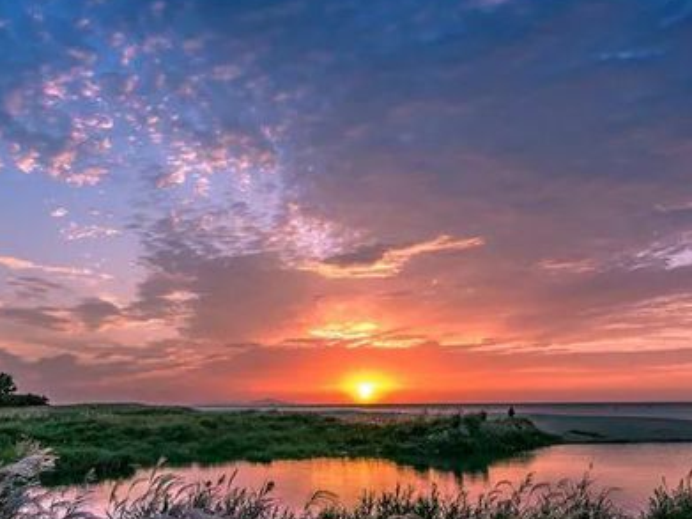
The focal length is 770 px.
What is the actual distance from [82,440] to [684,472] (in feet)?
104

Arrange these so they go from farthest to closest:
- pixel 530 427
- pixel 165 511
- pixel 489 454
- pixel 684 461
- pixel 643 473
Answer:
pixel 530 427, pixel 489 454, pixel 684 461, pixel 643 473, pixel 165 511

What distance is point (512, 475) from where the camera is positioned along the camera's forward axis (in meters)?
31.1

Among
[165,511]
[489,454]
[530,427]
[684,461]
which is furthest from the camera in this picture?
[530,427]

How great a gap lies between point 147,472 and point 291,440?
1612cm

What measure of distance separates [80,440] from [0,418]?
2195 cm

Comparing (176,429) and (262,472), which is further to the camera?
(176,429)

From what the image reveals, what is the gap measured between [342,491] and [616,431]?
4045 cm

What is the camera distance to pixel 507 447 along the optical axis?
4561 centimetres

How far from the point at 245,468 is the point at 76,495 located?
91.0ft

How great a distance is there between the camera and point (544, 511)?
10.2m

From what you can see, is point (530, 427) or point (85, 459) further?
point (530, 427)

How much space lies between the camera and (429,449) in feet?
143

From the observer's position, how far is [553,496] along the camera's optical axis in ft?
35.6

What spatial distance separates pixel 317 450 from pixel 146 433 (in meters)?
11.8

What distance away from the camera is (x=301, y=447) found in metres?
44.5

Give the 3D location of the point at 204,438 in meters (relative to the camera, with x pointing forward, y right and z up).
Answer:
(46.87, -8.77, -11.09)

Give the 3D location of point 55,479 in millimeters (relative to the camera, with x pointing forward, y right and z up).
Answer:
(31934, -12364, -9366)

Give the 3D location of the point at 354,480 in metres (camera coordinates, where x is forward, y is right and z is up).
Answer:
(30.36, 0.34, -8.85)

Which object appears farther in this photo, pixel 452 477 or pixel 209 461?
pixel 209 461

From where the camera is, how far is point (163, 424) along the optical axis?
174 feet

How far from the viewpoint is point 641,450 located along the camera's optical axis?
43.5m

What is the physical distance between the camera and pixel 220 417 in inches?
2552
